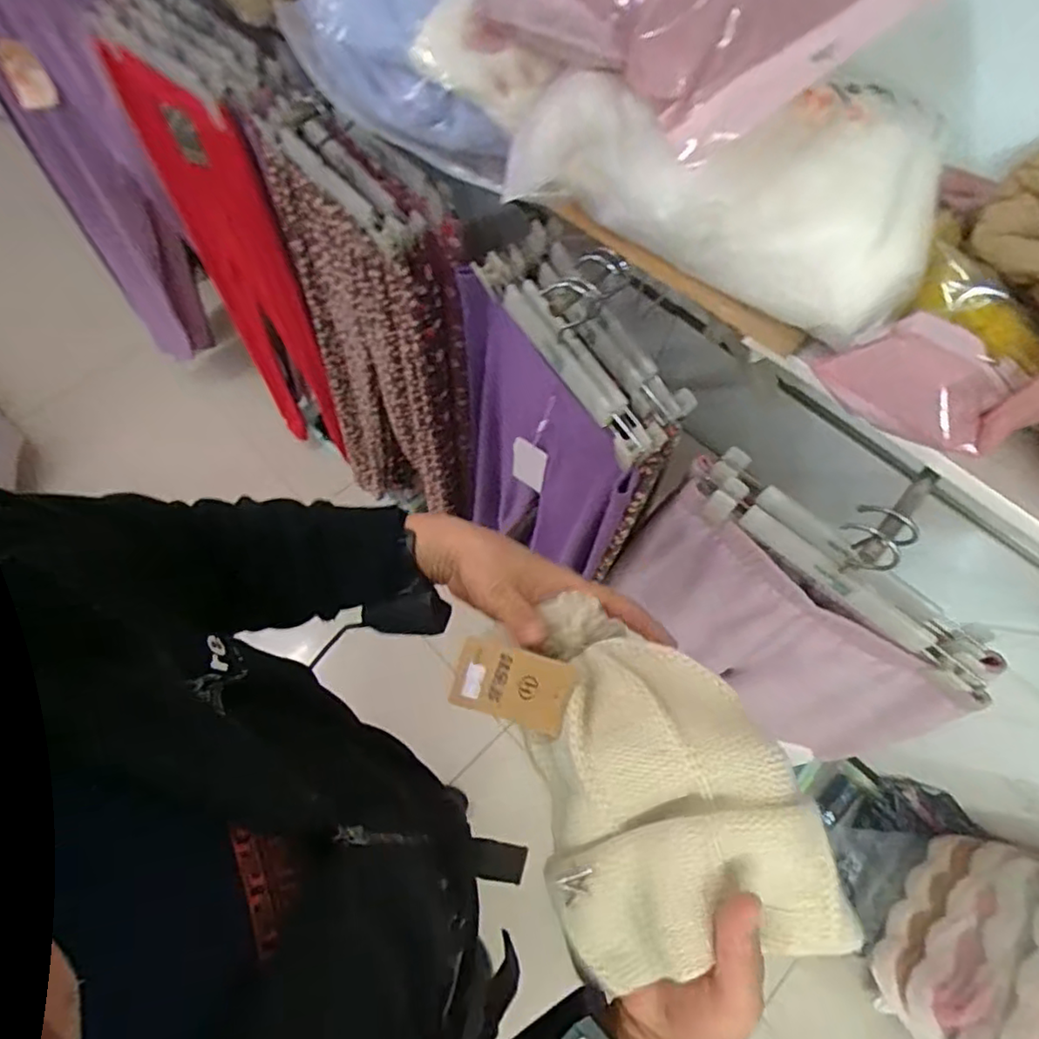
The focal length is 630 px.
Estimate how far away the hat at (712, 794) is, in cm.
38.8
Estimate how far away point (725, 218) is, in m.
0.487
